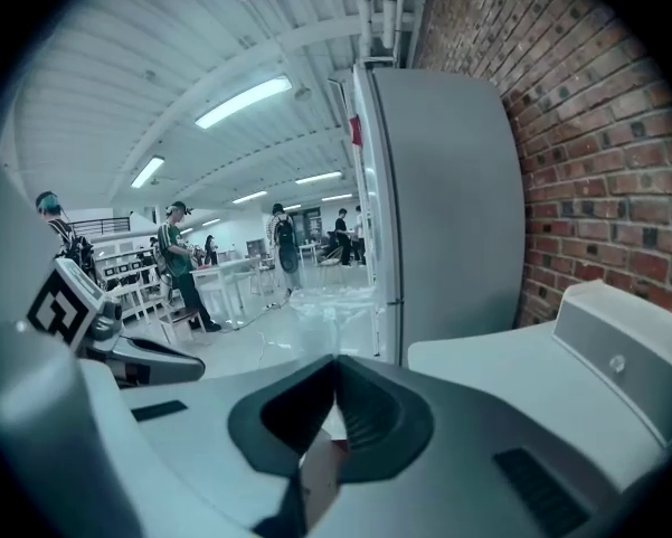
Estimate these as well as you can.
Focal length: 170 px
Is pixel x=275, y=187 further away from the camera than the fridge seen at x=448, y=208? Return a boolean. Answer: True
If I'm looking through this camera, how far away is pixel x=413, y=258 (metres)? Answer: Roughly 0.476 metres
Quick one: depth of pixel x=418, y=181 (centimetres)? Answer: Roughly 42.8 centimetres
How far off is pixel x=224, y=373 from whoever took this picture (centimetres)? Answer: Roughly 109.6 centimetres
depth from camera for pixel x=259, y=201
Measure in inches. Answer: Roughly 150.3 inches
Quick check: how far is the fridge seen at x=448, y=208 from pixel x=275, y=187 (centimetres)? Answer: Roughly 429.9 centimetres
